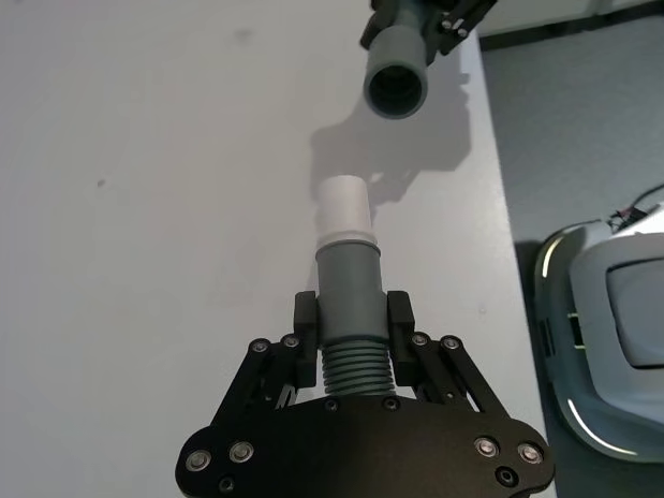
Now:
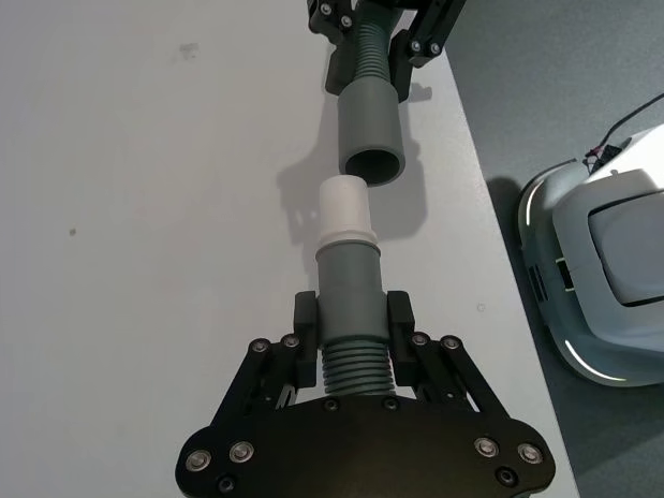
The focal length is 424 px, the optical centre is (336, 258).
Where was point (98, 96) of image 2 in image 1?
[153, 64]
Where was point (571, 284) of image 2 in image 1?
[581, 342]
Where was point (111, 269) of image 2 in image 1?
[131, 222]
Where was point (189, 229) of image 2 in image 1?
[212, 194]
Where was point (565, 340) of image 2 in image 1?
[568, 399]
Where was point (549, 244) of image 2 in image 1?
[563, 298]
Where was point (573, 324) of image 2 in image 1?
[578, 384]
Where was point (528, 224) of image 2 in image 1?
[544, 276]
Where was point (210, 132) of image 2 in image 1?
[249, 110]
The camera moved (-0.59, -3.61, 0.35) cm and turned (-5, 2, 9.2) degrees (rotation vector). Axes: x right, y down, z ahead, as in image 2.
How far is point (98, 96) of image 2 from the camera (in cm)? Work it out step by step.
Same point in image 1: (153, 64)
Lens distortion: small
Without the rotation = (153, 64) rotated by (5, -2, -9.2) degrees = (93, 49)
Shift in y = 49 − 96 = -47 px
Pixels from centre = 49 − 258 = -209 px
Depth = (focal length × move down − pixels from centre × move ahead) ÷ shift = (424 × (-3.61) − (-209) × 0.35) ÷ (-47) = (-1530.64 − (-73.15)) ÷ (-47) = -1457.49 ÷ (-47) = 31.0 cm
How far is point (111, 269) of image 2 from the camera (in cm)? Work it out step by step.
Same point in image 1: (131, 222)
Lens distortion: small
Without the rotation = (131, 222) rotated by (5, -2, -9.2) degrees = (105, 219)
Shift in y = 219 − 269 = -50 px
Pixels from centre = 219 − 258 = -39 px
Depth = (focal length × move down − pixels from centre × move ahead) ÷ shift = (424 × (-3.61) − (-39) × 0.35) ÷ (-50) = (-1530.64 − (-13.65)) ÷ (-50) = -1516.99 ÷ (-50) = 30.3 cm
